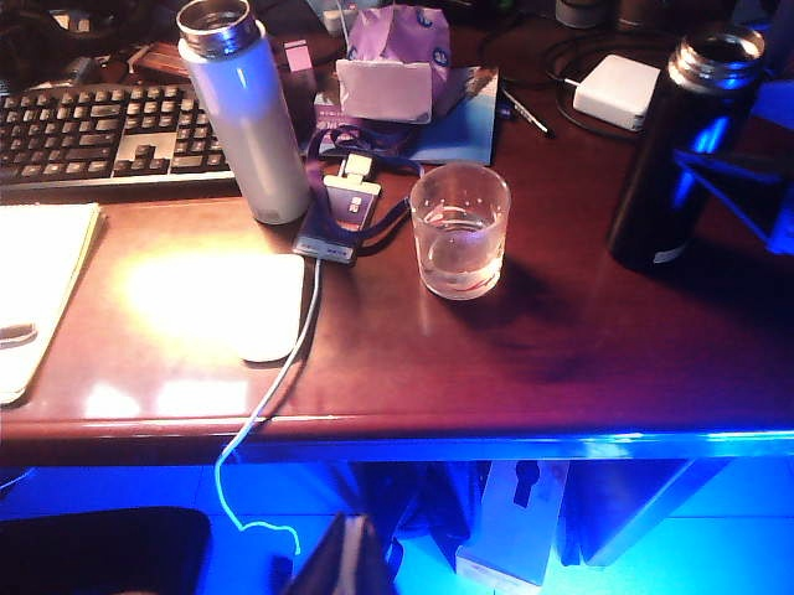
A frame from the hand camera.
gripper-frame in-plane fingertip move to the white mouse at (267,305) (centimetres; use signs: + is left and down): (+11.8, +16.6)
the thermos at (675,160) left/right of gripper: right
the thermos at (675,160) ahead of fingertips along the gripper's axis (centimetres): 33.6
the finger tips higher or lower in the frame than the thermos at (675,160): lower
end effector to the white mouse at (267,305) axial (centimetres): 36.5
